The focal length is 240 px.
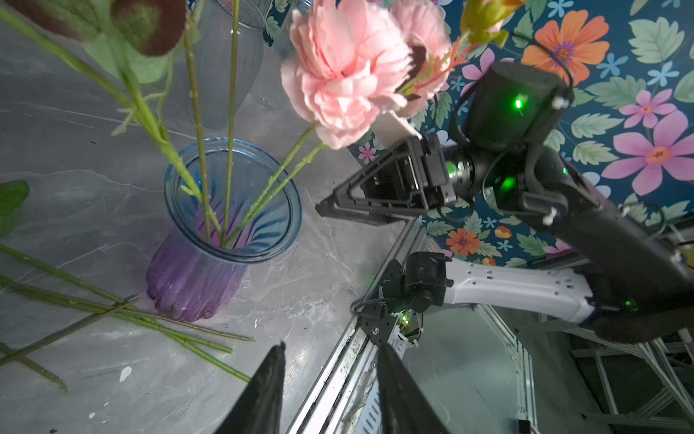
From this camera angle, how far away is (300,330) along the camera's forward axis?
39.3 centimetres

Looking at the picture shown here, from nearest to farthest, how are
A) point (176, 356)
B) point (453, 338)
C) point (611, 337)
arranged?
point (176, 356), point (611, 337), point (453, 338)

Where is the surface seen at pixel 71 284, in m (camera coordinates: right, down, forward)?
(-0.289, 0.066, 0.265)

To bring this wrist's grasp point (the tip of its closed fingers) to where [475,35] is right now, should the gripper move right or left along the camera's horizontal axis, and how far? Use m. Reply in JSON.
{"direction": "right", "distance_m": 0.095}

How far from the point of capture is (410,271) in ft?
1.45

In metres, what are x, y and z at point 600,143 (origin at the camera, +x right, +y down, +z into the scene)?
(0.527, -0.141, 0.474)

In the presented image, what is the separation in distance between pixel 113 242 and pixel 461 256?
31.53 inches

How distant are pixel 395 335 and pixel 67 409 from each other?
469 millimetres

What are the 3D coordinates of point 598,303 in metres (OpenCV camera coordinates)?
(0.364, 0.107, 0.329)

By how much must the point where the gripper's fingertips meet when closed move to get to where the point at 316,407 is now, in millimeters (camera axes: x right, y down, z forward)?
(-24, 209, 262)

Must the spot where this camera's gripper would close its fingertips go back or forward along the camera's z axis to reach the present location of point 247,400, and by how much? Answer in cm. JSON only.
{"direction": "back", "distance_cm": 2.8}

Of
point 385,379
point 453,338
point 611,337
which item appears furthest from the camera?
point 453,338

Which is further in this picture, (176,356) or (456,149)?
(176,356)

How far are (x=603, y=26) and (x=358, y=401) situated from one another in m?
0.72

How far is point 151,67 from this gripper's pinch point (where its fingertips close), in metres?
0.13

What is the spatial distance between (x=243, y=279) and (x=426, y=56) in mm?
349

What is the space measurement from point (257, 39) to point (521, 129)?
1.154ft

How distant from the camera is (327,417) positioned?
1.179 feet

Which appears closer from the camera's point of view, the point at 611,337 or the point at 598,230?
the point at 598,230

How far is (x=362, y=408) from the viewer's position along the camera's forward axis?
39.6cm

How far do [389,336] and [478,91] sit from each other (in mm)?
411

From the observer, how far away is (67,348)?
0.24m

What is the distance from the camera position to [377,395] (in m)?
0.42

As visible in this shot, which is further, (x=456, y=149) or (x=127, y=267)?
(x=127, y=267)

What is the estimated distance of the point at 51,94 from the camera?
0.33m

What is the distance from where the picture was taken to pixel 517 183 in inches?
9.84

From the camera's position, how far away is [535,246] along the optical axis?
615 millimetres
